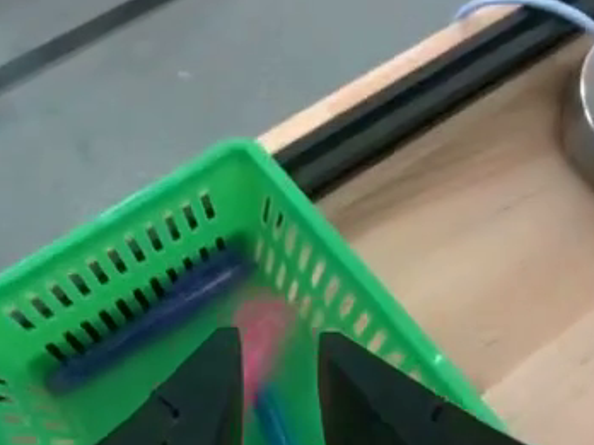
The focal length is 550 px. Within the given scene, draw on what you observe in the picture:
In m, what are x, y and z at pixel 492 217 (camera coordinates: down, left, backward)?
(-0.002, -0.077, -0.229)

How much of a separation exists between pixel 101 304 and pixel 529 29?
0.702 feet

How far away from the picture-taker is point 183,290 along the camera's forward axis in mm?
198

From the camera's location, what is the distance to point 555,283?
21.6cm

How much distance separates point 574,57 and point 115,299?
0.760 ft

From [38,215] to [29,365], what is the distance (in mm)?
1108

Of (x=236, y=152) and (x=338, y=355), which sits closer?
(x=338, y=355)

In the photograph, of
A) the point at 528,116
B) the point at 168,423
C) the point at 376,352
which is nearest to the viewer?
the point at 168,423

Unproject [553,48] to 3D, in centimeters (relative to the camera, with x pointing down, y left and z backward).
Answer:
(-7.8, -11.5, -26.9)

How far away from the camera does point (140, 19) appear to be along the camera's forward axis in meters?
1.453

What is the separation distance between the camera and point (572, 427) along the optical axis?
0.625 ft

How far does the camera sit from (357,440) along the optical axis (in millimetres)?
80

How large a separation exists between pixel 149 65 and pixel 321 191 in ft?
4.160

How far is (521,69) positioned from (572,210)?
0.239 ft

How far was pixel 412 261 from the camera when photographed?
21.7 cm

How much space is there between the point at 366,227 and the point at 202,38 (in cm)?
131.5

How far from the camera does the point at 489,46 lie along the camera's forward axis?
0.829 ft

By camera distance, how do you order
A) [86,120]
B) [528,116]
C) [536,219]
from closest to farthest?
[536,219] → [528,116] → [86,120]

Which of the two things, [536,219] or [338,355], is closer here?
[338,355]

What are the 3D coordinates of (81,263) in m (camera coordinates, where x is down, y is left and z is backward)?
(0.012, 0.066, -0.162)

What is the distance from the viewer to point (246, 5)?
1.477 metres

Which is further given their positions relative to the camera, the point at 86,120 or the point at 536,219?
the point at 86,120

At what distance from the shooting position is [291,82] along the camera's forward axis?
1.356 meters
